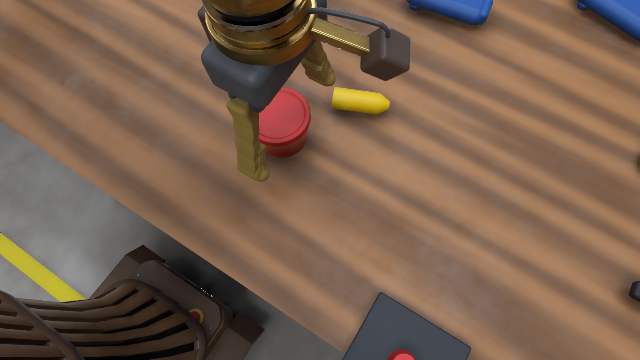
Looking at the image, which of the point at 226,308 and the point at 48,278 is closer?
the point at 226,308

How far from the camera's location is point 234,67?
244 mm

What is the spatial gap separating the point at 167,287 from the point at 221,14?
991mm

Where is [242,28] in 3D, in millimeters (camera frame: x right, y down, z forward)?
(-43, -84, 220)

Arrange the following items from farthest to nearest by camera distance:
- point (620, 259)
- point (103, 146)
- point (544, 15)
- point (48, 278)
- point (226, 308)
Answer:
point (48, 278) → point (226, 308) → point (544, 15) → point (103, 146) → point (620, 259)

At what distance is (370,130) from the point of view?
48.4cm

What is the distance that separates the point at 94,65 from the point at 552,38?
24.10 inches

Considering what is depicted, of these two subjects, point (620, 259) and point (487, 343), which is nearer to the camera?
point (487, 343)

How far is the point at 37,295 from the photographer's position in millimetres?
1264

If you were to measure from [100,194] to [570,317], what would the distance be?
1.422m

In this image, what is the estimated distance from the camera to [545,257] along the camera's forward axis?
1.376 feet

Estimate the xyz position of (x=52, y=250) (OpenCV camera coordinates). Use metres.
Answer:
(-0.884, 0.233, 1.319)

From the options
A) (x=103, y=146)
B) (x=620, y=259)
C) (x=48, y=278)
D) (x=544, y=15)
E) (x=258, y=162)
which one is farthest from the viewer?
(x=48, y=278)

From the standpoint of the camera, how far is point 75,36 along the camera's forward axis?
0.557 metres

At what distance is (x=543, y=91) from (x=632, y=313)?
0.265 metres

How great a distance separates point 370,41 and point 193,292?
38.27 inches

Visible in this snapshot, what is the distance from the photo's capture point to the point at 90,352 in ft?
2.195

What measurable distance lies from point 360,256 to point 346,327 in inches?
2.88

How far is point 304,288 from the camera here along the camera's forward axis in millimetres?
416

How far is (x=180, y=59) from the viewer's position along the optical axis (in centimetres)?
53.6

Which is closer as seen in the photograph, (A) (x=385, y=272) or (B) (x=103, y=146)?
(A) (x=385, y=272)

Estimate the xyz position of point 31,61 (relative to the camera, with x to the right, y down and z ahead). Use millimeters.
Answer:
(-393, -161, 543)

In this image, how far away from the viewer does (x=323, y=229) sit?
1.441ft
